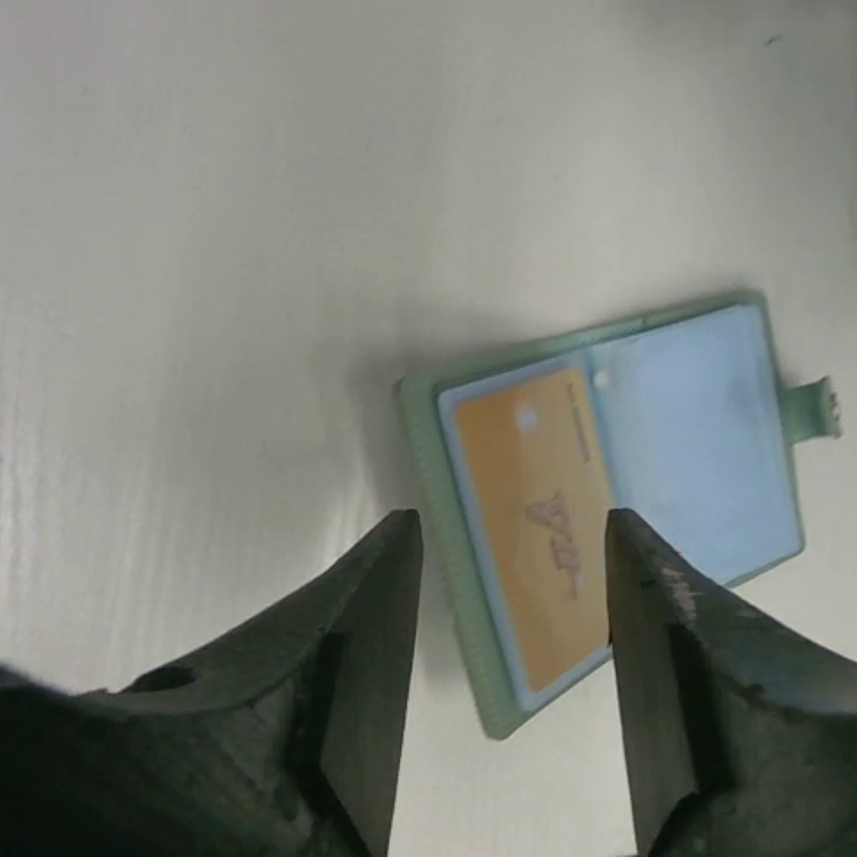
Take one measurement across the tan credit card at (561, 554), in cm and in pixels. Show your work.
Actual size ≈ 8.5 cm
Edge pixels: (516, 386), (589, 655)
Size in the image = √((589 - 516)² + (655 - 386)²) = 279 px
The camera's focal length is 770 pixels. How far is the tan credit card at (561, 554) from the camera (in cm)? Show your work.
Depth = focal length × actual size / size in the image = 770 × 8.5 / 279 = 23.5 cm
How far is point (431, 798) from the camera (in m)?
0.23
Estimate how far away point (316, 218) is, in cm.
21.4
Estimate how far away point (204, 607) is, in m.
0.20
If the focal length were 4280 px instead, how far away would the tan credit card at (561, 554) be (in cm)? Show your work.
Depth = focal length × actual size / size in the image = 4280 × 8.5 / 279 = 130.4 cm
